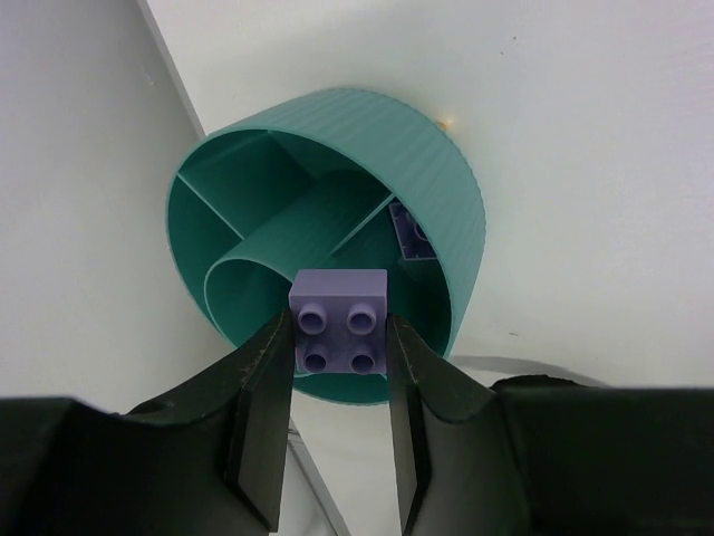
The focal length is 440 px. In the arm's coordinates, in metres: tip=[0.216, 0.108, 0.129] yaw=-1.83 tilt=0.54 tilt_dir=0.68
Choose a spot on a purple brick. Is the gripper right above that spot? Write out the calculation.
Purple brick: pixel (340, 305)
Where the gripper would land: (341, 322)
Offset right in the image ≈ 0.002 m
Offset up in the image ≈ 0.011 m
Image right, in the arm's axes = (cos(yaw), sin(yaw)) = (cos(-1.83), sin(-1.83)) = (-0.256, -0.967)
Image up, in the arm's axes = (-sin(yaw), cos(yaw)) = (0.967, -0.256)
Move = offset right × image right + offset up × image up = 0.002 × (-0.256, -0.967) + 0.011 × (0.967, -0.256) = (0.010, -0.005) m
Target = tip + move = (0.216, 0.108) + (0.010, -0.005) = (0.226, 0.103) m
Distance to move = √(0.010² + (-0.005)²) = 0.011 m
Lined up (within 0.02 m)? 0.011 < 0.02, so yes
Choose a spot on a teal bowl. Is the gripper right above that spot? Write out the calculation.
Teal bowl: pixel (446, 201)
Where the gripper would land: (341, 322)
Offset right in the image ≈ 0.019 m
Offset up in the image ≈ 0.028 m
Image right, in the arm's axes = (cos(yaw), sin(yaw)) = (cos(-1.83), sin(-1.83)) = (-0.256, -0.967)
Image up, in the arm's axes = (-sin(yaw), cos(yaw)) = (0.967, -0.256)
Move = offset right × image right + offset up × image up = 0.019 × (-0.256, -0.967) + 0.028 × (0.967, -0.256) = (0.022, -0.026) m
Target = tip + move = (0.216, 0.108) + (0.022, -0.026) = (0.238, 0.082) m
Distance to move = √(0.022² + (-0.026)²) = 0.034 m
Lined up (within 0.02 m)? 0.034 ≥ 0.02, so no
